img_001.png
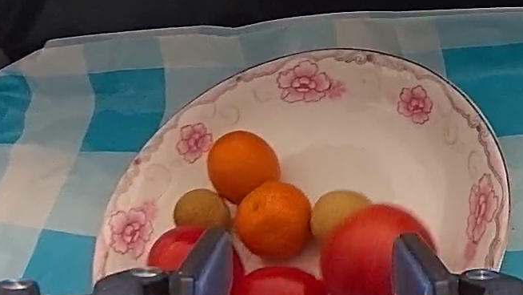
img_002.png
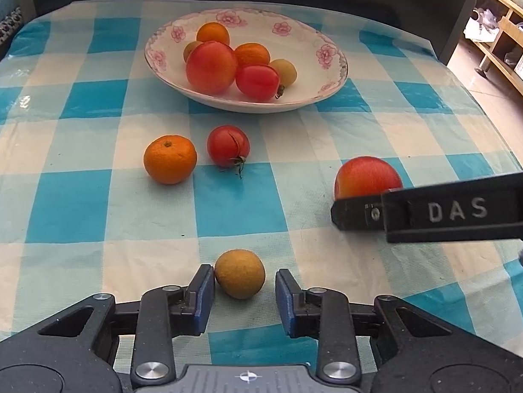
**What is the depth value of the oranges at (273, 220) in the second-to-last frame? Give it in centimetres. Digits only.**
24.3

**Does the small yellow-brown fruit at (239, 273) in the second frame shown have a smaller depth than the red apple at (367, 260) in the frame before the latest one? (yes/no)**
yes

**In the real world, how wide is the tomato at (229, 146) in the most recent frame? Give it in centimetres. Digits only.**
2.9

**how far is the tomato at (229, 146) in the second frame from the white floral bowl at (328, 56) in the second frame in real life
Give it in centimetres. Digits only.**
16.3

